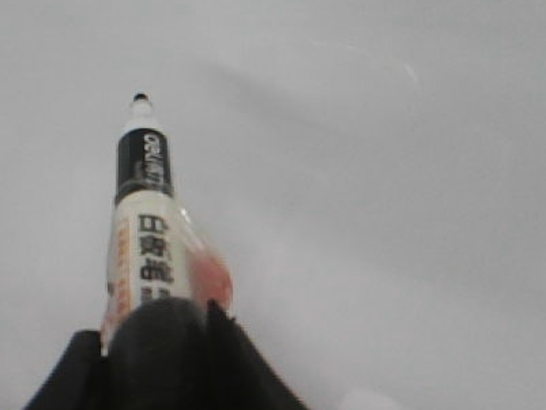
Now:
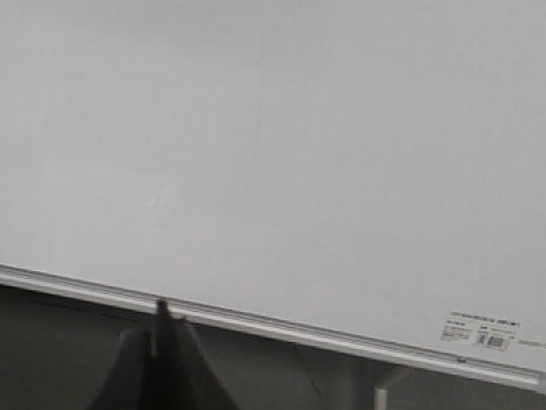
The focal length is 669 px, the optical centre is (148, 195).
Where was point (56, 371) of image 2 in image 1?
out of view
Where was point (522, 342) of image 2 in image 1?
out of view
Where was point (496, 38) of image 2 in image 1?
out of view
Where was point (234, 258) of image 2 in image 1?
out of view
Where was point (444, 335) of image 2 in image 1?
out of view
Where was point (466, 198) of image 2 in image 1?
out of view
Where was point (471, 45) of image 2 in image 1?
out of view
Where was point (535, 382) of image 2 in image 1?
out of view
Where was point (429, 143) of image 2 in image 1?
out of view
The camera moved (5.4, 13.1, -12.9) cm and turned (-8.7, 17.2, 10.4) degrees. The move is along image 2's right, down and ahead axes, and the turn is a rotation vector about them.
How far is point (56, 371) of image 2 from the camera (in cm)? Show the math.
Same point in image 1: out of view, so can't triangulate
Depth ≈ 117.4 cm
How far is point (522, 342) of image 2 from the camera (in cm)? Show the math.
Same point in image 1: out of view, so can't triangulate
Depth ≈ 46.1 cm
